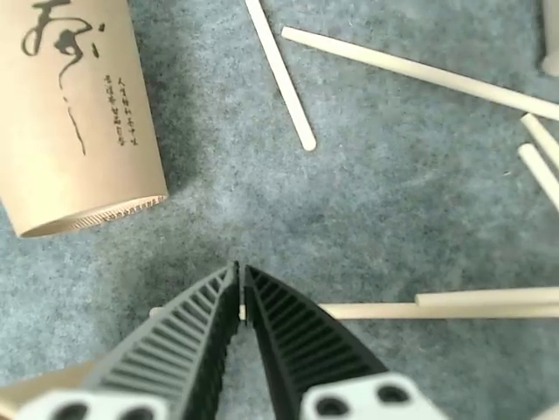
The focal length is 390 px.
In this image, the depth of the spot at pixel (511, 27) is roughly 14 centimeters.
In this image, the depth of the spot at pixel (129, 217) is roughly 16 centimeters.
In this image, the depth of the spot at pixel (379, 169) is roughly 15 centimeters.
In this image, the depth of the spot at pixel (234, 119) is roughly 16 centimeters.
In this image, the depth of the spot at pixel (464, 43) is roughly 15 centimeters.
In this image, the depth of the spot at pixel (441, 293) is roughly 14 centimeters.
